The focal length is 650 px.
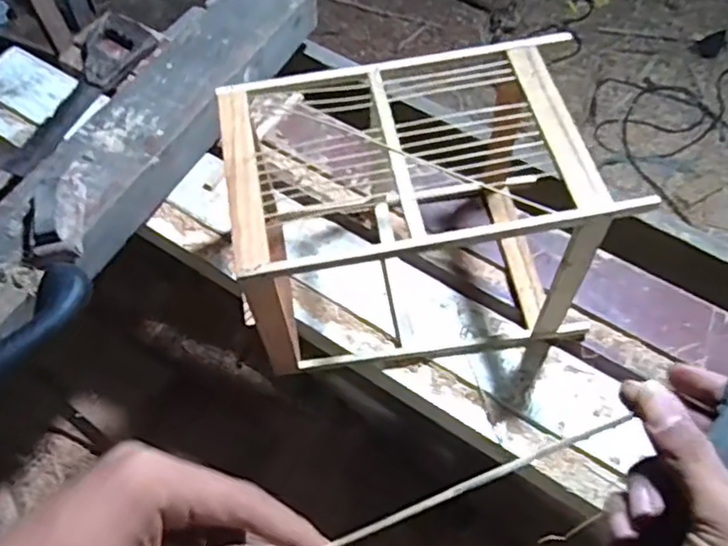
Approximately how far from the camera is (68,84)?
970 millimetres

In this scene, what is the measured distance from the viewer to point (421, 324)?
734mm

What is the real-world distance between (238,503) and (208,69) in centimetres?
71.5

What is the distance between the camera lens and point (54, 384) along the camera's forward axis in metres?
1.084

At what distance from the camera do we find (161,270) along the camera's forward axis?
137.6 cm

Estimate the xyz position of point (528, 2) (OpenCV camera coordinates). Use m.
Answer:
(0.520, -0.851, 2.057)

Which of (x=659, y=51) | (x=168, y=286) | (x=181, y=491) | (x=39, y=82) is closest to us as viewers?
(x=181, y=491)

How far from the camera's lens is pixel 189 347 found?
4.023ft

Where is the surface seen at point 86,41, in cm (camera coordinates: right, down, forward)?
(-42.4, -35.4, 99.9)

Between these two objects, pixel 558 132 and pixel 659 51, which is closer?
pixel 558 132

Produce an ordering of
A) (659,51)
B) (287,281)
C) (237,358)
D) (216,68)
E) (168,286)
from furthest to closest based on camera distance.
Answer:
(659,51) > (168,286) > (237,358) > (216,68) > (287,281)

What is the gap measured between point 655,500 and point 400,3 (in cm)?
205.4

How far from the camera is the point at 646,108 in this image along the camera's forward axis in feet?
5.828

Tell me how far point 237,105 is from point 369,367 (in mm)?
307

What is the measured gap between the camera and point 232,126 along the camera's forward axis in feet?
1.962

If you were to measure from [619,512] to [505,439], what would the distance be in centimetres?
39.4

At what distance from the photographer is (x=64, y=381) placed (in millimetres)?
1090

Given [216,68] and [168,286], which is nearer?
[216,68]

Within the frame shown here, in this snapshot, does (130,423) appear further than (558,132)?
Yes

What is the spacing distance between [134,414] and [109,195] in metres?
0.491

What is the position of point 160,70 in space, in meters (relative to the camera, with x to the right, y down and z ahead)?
(-0.271, -0.270, 0.870)

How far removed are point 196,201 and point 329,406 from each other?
44.5 cm

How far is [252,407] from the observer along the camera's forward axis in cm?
112.9
